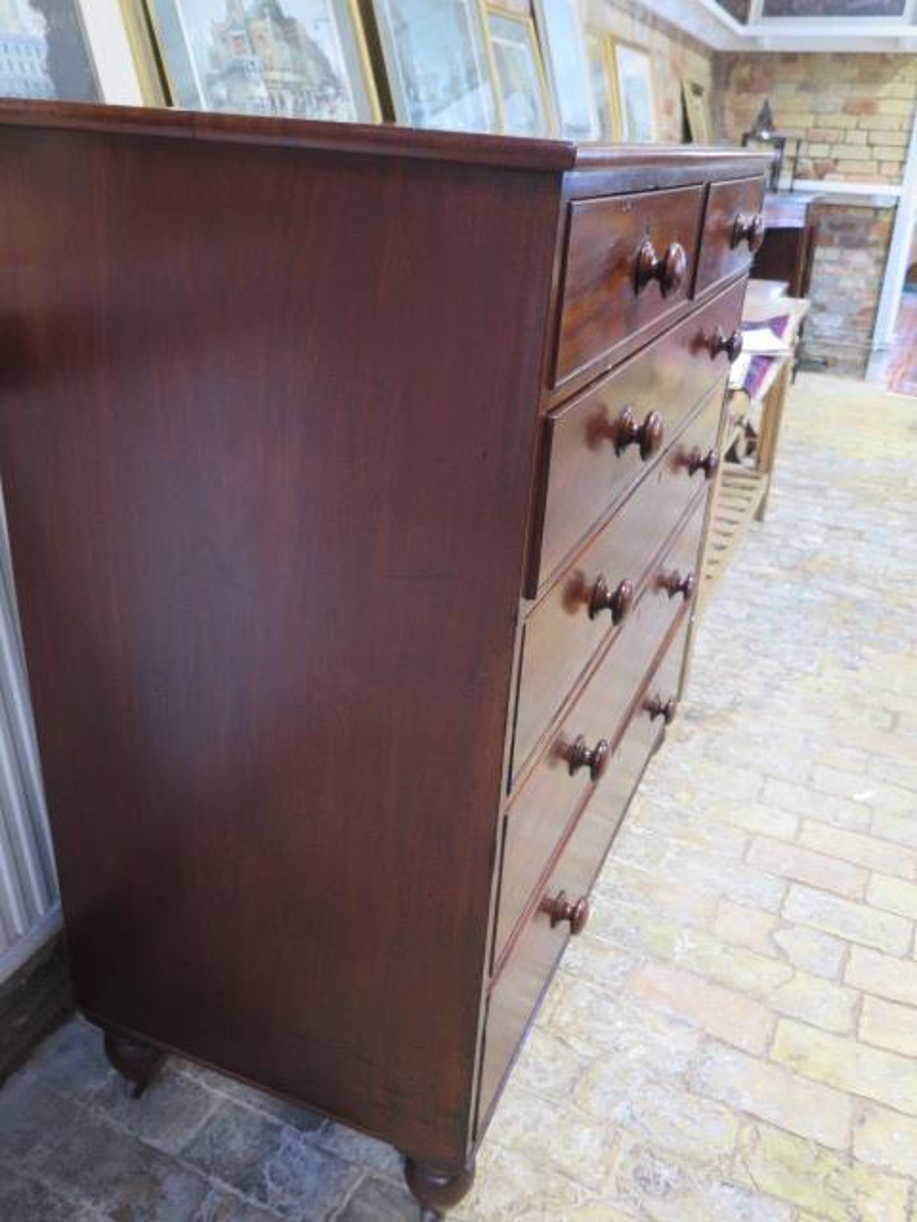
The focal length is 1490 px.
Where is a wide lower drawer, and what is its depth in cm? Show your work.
Pixel: (572, 883)
Edge pixels: (476, 1135), (686, 619)
Size in the image = sqrt((686 - 476)**2 + (1135 - 619)**2) = 557 px
Physical size ~ 72.6 cm
Distance from the camera = focal length * physical size / size in the image = 1490 * 72.6 / 557 = 194.2 cm
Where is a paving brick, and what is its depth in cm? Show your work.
Pixel: (774, 1095)
Edge pixels: (698, 1064), (849, 1127)
Size in the image = sqrt((849 - 698)**2 + (1127 - 1064)**2) = 164 px
Physical size ~ 22.5 cm
Distance from the camera = focal length * physical size / size in the image = 1490 * 22.5 / 164 = 204.4 cm
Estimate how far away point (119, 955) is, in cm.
185.9
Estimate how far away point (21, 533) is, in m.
1.675
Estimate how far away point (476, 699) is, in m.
1.517
